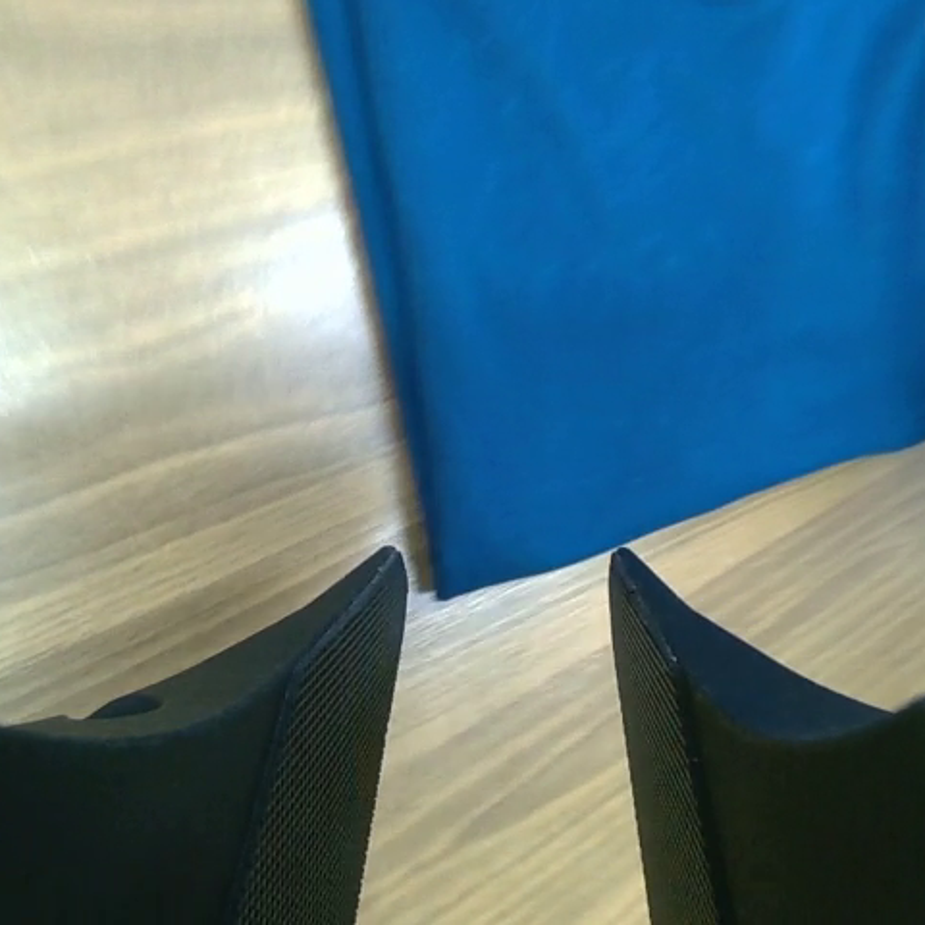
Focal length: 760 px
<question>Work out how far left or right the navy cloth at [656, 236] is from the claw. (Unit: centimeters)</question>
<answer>4.2 cm to the right</answer>
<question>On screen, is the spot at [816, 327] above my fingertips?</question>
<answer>yes</answer>
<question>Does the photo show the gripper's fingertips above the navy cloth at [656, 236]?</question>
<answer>no</answer>
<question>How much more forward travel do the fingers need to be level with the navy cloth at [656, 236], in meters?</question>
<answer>0.115 m</answer>
